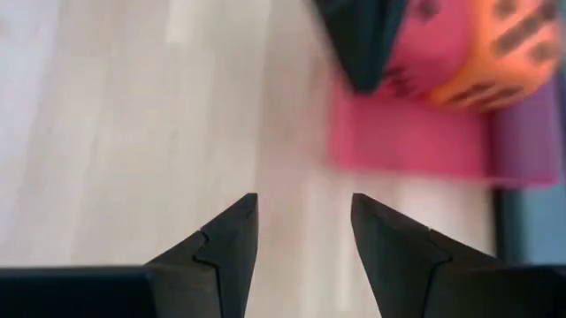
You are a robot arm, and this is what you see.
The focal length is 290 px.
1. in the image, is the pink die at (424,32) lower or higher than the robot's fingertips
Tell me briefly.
In the image, the pink die at (424,32) appears higher than the robot's fingertips.
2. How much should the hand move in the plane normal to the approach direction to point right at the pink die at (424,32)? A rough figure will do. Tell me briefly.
Shift 96mm right and 68mm up.
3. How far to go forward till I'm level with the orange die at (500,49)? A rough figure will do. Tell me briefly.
About 142mm, forward only.
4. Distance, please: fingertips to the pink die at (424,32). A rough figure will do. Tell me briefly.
Around 180mm, I'd say.
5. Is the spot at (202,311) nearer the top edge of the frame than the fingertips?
No.
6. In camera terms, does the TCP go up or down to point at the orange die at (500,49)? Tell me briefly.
That's a move up.
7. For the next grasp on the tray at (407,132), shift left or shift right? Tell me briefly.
Right, judging by the image.
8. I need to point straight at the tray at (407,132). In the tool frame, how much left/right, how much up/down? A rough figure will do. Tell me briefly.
You'd move 115mm right and 23mm down.
